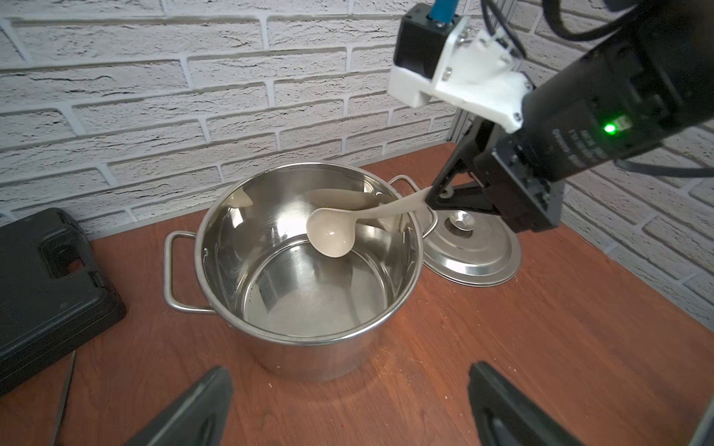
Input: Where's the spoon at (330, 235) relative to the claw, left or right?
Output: Left
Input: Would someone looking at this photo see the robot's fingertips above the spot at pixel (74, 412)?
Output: Yes
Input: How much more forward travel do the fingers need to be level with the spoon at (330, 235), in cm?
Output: 31.1 cm
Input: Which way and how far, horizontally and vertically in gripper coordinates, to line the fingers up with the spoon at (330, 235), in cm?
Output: 3.6 cm to the left, 11.3 cm down
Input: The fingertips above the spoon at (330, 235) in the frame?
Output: No
